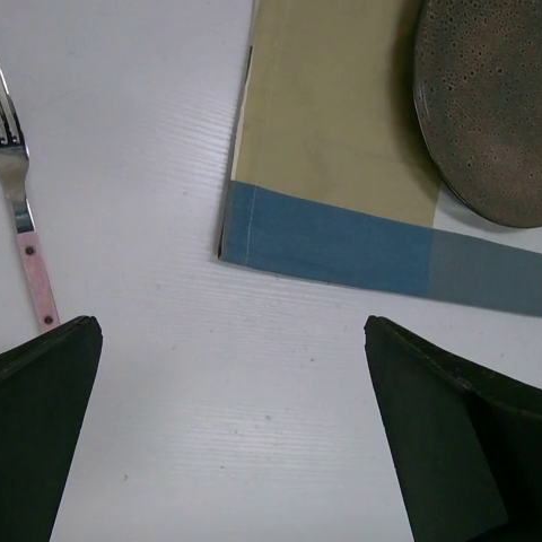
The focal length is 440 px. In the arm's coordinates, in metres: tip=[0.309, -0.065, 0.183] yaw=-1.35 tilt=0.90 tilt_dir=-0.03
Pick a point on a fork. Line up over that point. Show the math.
Fork: at (12, 192)
Going straight down, the gripper lands at: (169, 293)
Error right in the image ≈ -0.100 m
Error up in the image ≈ 0.066 m
Image right, in the arm's axes = (cos(yaw), sin(yaw)) = (cos(-1.35), sin(-1.35)) = (0.219, -0.976)
Image up, in the arm's axes = (-sin(yaw), cos(yaw)) = (0.976, 0.219)
Move = error right × image right + error up × image up = -0.100 × (0.219, -0.976) + 0.066 × (0.976, 0.219) = (0.043, 0.112) m
New position = tip + move = (0.309, -0.065) + (0.043, 0.112) = (0.352, 0.047) m
Distance to move = √(0.043² + 0.112²) = 0.120 m
Lined up before moving (within 0.02 m)? 0.120 ≥ 0.02, so no
